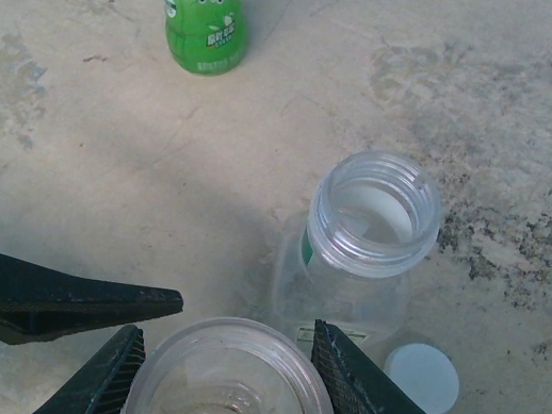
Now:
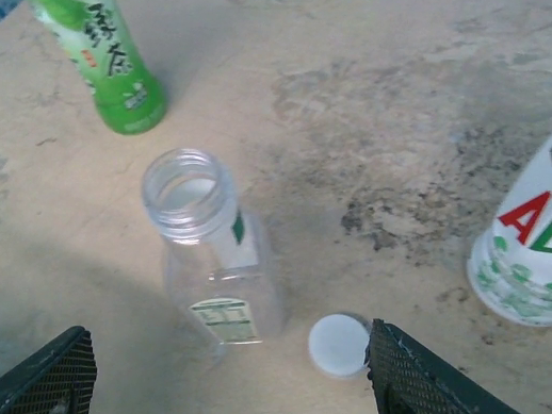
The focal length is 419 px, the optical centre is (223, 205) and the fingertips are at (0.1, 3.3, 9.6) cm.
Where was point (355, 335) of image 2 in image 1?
[443, 373]
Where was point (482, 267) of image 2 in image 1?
out of view
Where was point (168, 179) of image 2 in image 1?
[348, 178]
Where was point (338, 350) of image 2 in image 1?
[422, 386]
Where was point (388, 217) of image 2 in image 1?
[489, 243]
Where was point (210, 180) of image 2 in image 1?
[405, 210]
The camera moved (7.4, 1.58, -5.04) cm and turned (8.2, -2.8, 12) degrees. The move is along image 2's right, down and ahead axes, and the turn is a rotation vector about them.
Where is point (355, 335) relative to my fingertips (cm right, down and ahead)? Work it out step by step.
In image 1: (443, 373)
Lens distortion: small
Without the rotation = (443, 373) rotated by (-8.2, 2.8, -12) degrees = (525, 395)
Parallax in x = 525 - 355 = 170 px
Pixels from centre = 525 - 223 = 302 px
Depth = (focal length * move right - pixels from centre * move ahead) / parallax = (419 * 7.4 - 302 * (-5.04)) / 170 = (3100.6 - (-1522.08)) / 170 = 4622.68 / 170 = 27.2 cm
Right of the camera = (x - centre x) * depth / focal length = (355 - 223) * 27.2 / 419 = 8.6 cm
Down from the camera = (y - centre y) * depth / focal length = (335 - 205) * 27.2 / 419 = 8.4 cm
Offset = (right, down, depth) - fingertips = (8.6, 8.4, 27.2) - (0.1, 3.3, 9.6) = (8.5, 5.1, 17.6) cm
Between the fingers? no
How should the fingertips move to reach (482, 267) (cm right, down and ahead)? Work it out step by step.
In image 1: out of view, so can't triangulate
Estimated depth ~ 25.6 cm
Right of the camera ~ 16.0 cm
Down from the camera ~ 3.9 cm
Offset = (right, down, depth) - fingertips = (16.0, 3.9, 25.6) - (0.1, 3.3, 9.6) = (15.9, 0.6, 16.0) cm
Between the fingers? no
